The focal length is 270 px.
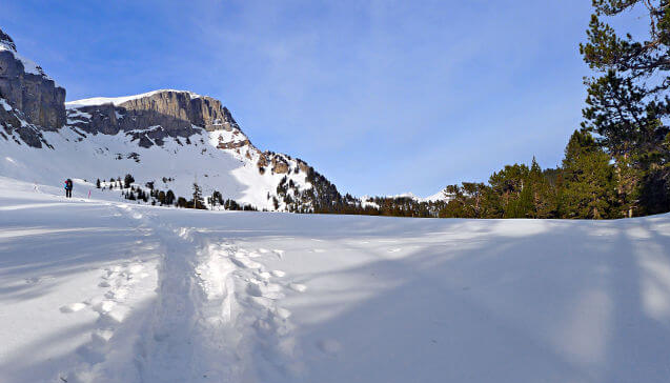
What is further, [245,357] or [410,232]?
[410,232]

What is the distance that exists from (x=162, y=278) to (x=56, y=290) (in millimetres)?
1215

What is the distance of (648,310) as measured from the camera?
2547 millimetres

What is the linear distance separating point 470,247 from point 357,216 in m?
8.19

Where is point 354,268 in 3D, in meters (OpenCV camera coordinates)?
(0.35, 1.29, 4.49)

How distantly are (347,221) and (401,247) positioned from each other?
5723 mm

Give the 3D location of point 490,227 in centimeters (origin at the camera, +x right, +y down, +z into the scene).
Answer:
(459, 106, 777)

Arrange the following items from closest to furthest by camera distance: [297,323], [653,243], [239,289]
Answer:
[297,323], [239,289], [653,243]

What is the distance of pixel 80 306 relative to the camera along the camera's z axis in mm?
2961

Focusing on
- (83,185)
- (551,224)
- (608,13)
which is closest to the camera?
(551,224)

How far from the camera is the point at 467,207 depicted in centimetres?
3631

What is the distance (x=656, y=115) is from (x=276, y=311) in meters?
13.8

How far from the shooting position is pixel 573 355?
2.13 m

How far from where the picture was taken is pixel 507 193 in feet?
111

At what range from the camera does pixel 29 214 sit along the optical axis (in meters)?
8.92

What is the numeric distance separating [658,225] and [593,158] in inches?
862

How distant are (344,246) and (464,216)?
35.0 m

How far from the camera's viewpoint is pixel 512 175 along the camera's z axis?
3448cm

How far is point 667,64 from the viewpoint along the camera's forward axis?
27.4ft

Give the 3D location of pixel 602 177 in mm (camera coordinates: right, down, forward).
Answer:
(23371, -1251, 22841)

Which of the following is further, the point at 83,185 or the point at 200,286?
the point at 83,185

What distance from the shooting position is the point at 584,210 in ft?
77.3

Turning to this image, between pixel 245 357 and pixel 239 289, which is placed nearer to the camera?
pixel 245 357
